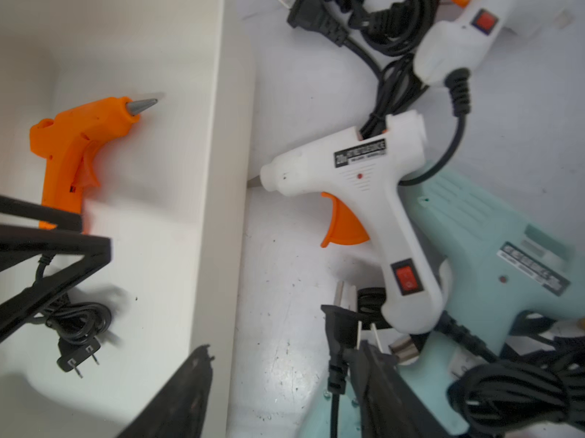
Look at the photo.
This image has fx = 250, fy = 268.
- lens-to-surface at (207,219) distance: 122 mm
- measured distance the surface at (577,287) to the surface at (402,72): 140 mm
- the surface at (322,422) to the surface at (356,196) depth separation: 24 mm
- est. distance the surface at (521,182) to the surface at (322,422): 195 mm
- estimated 3D distance, the surface at (432,399) to the surface at (356,196): 100 mm
- camera proximity the surface at (432,399) vs the surface at (402,72): the surface at (432,399)
- deeper of the surface at (521,182) and the surface at (577,287): the surface at (521,182)
